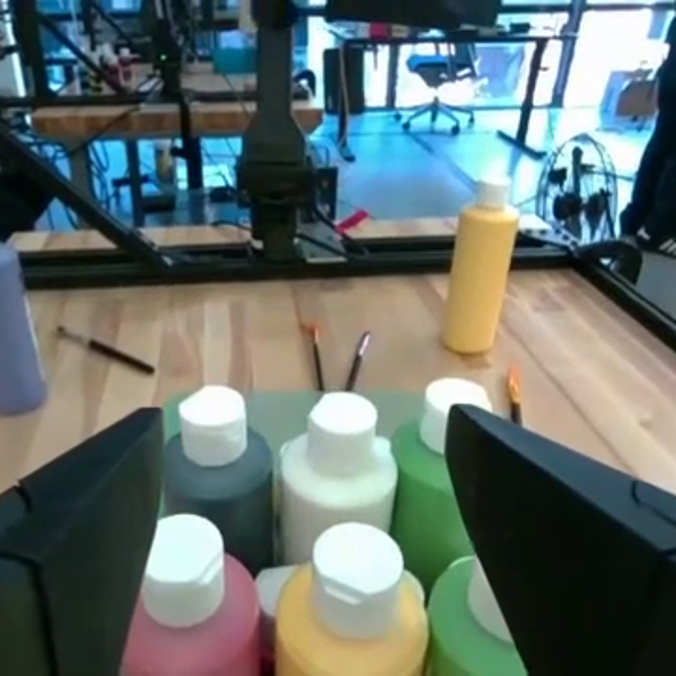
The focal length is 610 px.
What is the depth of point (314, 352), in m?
0.589
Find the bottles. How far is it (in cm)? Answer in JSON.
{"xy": [340, 472], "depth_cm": 24.4}
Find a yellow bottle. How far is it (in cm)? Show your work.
Location: (476, 273)
Endpoints: (463, 354), (496, 183)
Apparent size = √((496 - 463)² + (354 - 183)²) = 174 px
Actual size ≈ 16.0 cm
Distance = focal length × actual size / apparent size = 610 × 16.0 / 174 = 56.1 cm
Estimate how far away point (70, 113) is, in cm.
160.5
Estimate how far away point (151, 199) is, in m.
2.961
